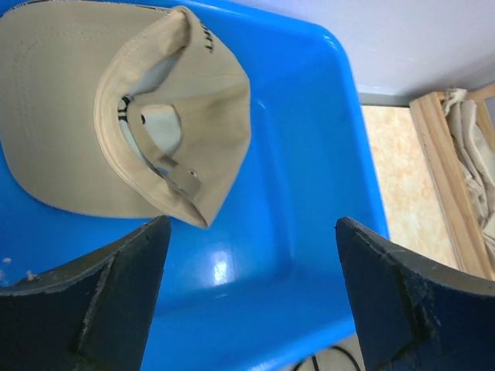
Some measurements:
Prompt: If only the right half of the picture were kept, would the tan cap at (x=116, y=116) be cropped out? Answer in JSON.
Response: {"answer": "yes"}

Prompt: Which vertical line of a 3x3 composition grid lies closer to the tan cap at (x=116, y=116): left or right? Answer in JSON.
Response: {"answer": "left"}

